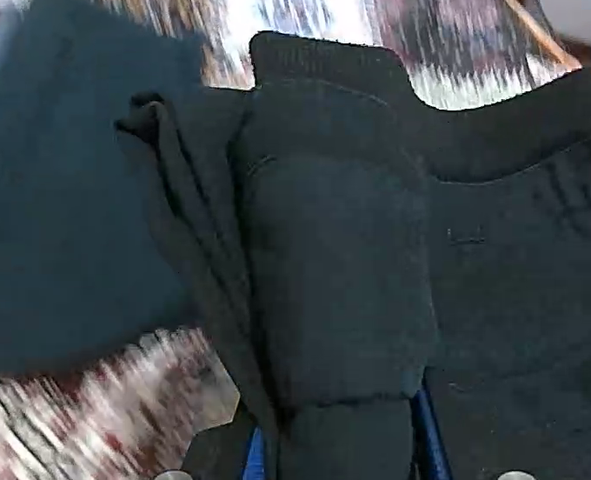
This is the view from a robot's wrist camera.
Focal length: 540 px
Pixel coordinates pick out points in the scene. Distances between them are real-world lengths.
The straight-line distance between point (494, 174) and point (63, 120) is 33 centimeters.
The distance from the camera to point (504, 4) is 67 centimeters.
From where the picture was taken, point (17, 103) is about 37 centimeters away.
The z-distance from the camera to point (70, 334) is 31 centimeters.
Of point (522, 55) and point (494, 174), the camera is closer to point (494, 174).
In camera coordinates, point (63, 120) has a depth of 38 centimeters.
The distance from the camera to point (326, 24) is 60 centimeters.
